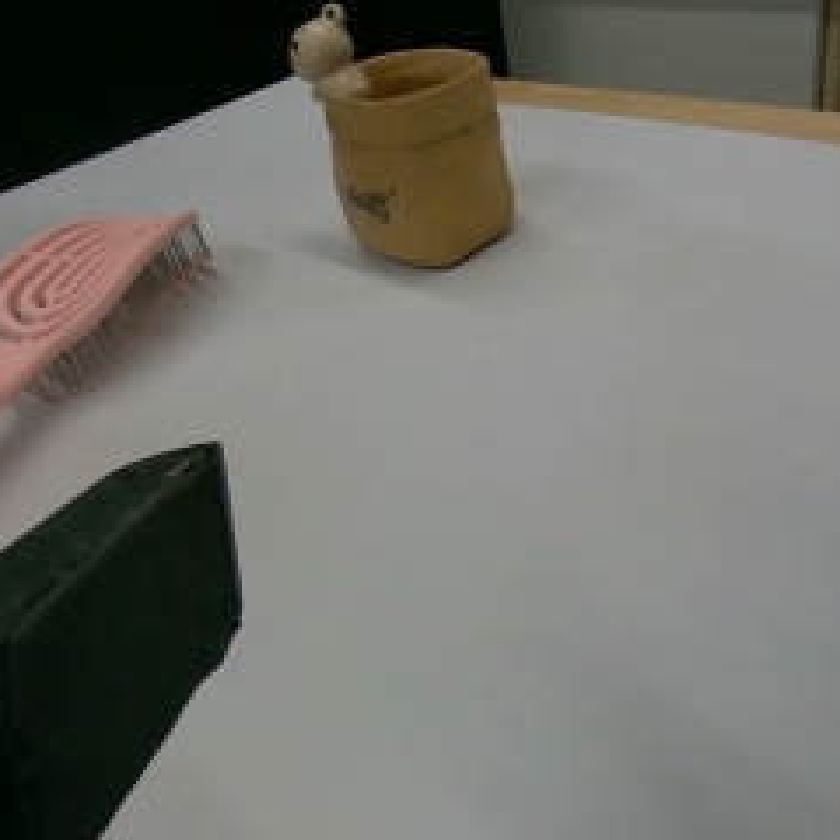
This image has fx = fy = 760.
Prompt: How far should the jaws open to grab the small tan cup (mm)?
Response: Around 74 mm

